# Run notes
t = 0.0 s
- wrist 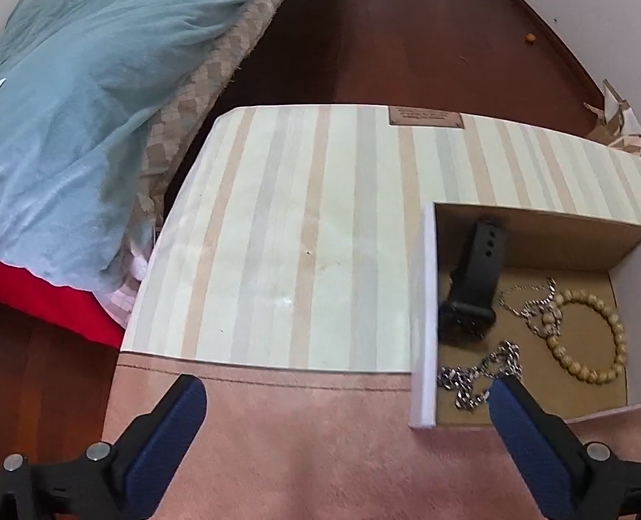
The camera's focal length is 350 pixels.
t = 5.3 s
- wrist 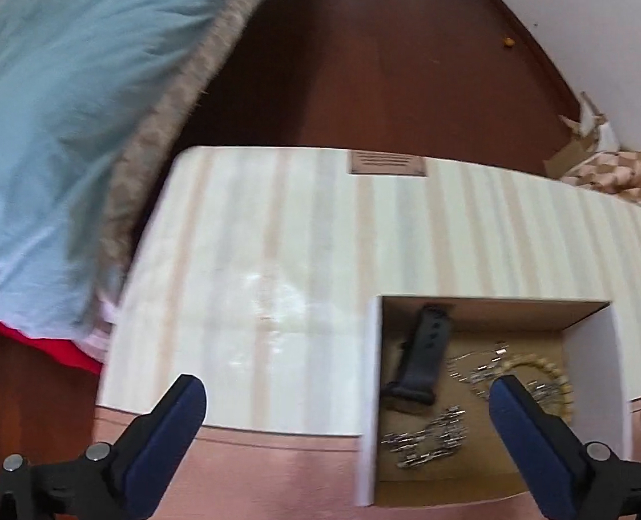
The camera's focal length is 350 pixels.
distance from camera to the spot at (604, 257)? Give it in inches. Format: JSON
{"value_in": 10.8}
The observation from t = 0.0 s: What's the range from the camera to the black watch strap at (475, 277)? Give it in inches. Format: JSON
{"value_in": 7.0}
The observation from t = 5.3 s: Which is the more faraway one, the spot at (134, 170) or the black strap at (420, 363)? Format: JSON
{"value": "spot at (134, 170)"}
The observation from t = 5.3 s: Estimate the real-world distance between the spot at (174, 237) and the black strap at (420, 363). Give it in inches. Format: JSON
{"value_in": 9.6}
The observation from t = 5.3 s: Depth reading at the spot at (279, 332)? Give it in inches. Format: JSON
{"value_in": 10.5}
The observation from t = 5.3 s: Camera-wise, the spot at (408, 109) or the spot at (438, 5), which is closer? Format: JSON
{"value": "spot at (408, 109)"}
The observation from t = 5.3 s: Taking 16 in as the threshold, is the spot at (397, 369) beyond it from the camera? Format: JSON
{"value": false}
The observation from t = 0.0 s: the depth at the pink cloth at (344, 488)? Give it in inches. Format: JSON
{"value_in": 7.2}
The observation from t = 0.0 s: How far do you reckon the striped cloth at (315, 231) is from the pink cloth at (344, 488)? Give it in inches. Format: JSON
{"value_in": 7.4}
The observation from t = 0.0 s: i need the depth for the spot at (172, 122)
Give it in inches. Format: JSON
{"value_in": 15.7}
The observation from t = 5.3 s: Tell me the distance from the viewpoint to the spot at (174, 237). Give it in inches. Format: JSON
{"value_in": 12.2}
